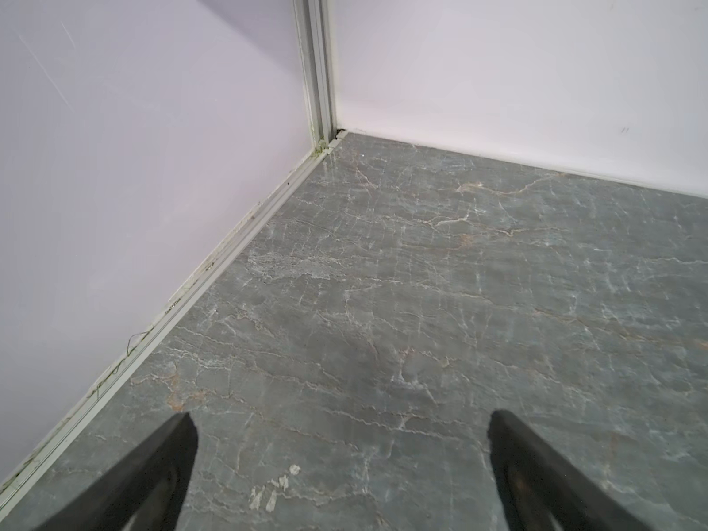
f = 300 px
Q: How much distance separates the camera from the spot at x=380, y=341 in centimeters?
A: The depth is 25.9 centimeters.
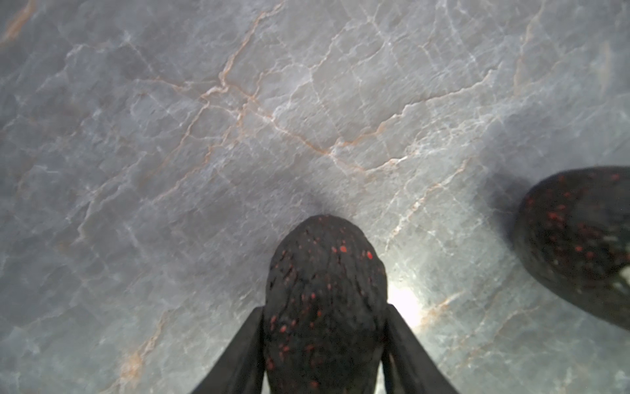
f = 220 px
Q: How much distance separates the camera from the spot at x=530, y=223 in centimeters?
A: The depth is 9.8 centimeters.
